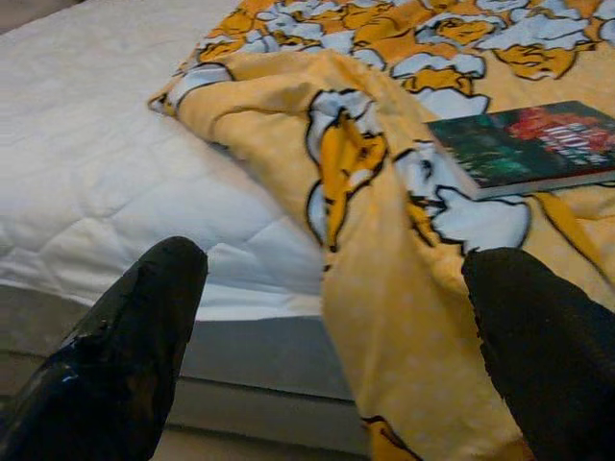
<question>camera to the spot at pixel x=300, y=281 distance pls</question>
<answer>16.0 inches</answer>
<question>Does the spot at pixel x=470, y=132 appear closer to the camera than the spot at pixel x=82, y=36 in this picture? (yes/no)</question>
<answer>yes</answer>
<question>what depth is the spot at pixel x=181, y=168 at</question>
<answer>18.9 inches</answer>
